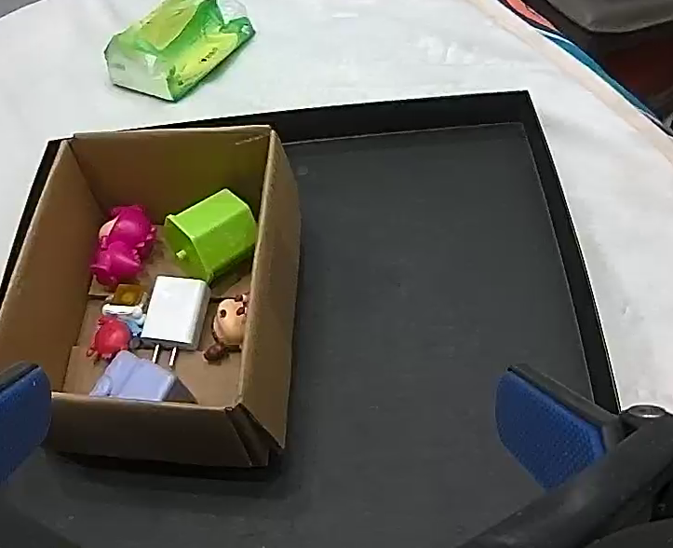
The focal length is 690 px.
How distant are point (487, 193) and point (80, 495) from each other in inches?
13.83

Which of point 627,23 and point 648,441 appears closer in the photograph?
point 648,441

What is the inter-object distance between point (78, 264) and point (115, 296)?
37 mm

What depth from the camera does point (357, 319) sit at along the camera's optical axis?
45.6cm

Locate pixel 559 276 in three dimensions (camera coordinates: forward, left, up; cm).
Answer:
(46.0, -15.4, -0.4)

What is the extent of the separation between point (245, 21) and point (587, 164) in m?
0.365

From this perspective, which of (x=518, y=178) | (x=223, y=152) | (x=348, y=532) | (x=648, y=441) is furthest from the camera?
(x=518, y=178)

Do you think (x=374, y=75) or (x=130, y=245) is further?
(x=374, y=75)

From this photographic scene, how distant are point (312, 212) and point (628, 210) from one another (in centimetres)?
23.7

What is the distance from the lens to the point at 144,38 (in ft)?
1.952

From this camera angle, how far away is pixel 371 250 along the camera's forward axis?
48.7cm

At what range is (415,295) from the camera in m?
0.463

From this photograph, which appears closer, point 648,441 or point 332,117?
point 648,441

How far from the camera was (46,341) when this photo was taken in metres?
0.407

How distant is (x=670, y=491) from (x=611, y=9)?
0.708 metres

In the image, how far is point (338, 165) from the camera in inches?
21.05

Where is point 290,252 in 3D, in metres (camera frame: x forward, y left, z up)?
(0.436, 0.029, 0.014)

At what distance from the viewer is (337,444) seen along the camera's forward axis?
40.8 centimetres

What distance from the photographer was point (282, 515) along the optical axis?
0.384 metres

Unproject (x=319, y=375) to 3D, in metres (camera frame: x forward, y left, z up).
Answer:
(0.436, 0.010, -0.064)

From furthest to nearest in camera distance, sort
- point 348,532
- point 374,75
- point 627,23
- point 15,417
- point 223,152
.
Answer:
1. point 627,23
2. point 374,75
3. point 223,152
4. point 348,532
5. point 15,417

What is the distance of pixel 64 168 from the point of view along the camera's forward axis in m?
0.435

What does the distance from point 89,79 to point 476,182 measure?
0.401 m
